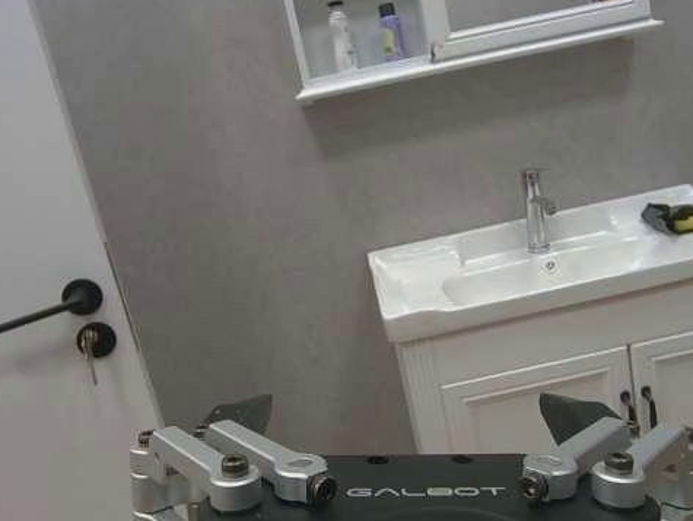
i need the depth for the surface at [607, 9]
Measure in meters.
The surface at [607, 9] sits about 1.185m away.
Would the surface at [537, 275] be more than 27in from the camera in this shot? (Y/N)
Y
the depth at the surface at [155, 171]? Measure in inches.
It's 53.2in away.
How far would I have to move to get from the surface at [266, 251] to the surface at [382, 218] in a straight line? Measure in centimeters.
That's roughly 28.9cm.
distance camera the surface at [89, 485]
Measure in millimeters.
Somewhere near 856mm.
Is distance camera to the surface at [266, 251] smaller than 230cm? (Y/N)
Y
